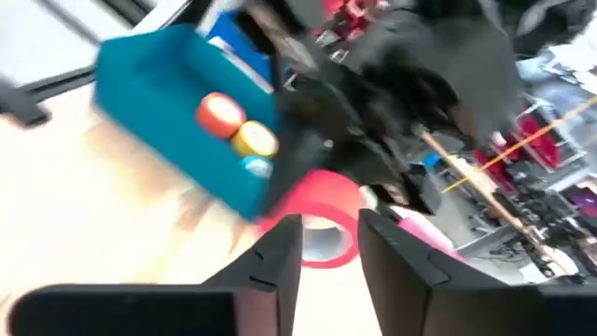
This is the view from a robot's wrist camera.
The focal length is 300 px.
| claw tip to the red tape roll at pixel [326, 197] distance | 4.6 cm |
